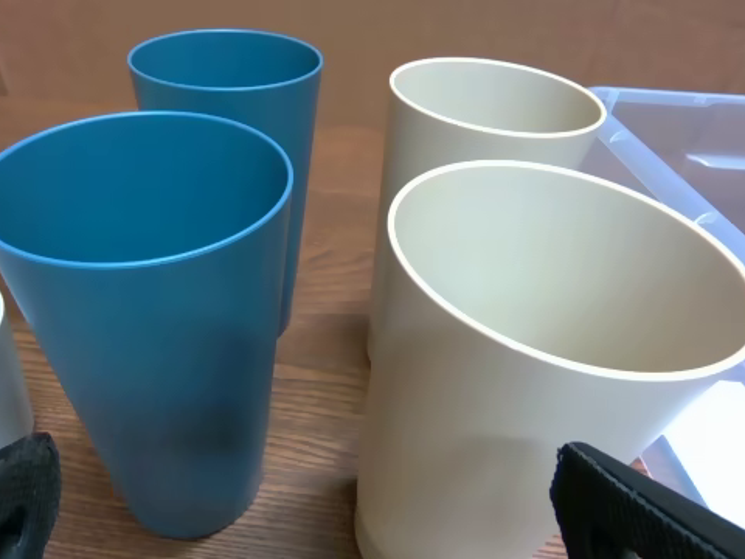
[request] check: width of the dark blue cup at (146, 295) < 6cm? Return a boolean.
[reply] False
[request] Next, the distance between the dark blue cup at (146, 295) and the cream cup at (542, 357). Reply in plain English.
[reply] ~8.8cm
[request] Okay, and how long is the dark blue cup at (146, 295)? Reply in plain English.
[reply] It's about 13.6cm long.
